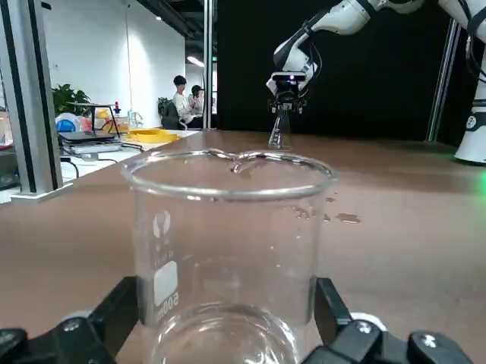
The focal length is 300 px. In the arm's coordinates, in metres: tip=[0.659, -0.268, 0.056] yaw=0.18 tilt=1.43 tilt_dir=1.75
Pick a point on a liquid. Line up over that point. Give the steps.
Liquid: at (218, 333)
Going straight down, the gripper lands at: (228, 294)
Offset right in the picture: about -0.005 m
Offset up in the picture: about -0.004 m
Picture right, in the arm's axes = (cos(yaw), sin(yaw)) = (cos(0.18), sin(0.18)) = (0.984, 0.179)
Picture up, in the arm's axes = (-sin(yaw), cos(yaw)) = (-0.179, 0.984)
Move = offset right * picture right + offset up * picture up = -0.005 * (0.984, 0.179) + (-0.004) * (-0.179, 0.984) = (-0.004, -0.005) m
Target = tip + move = (0.659, -0.268) + (-0.004, -0.005) = (0.655, -0.273) m
Length of the move = sqrt((-0.004)^2 + (-0.005)^2) = 0.006 m
Already lined up (within 0.02 m)? 0.006 < 0.02, so yes
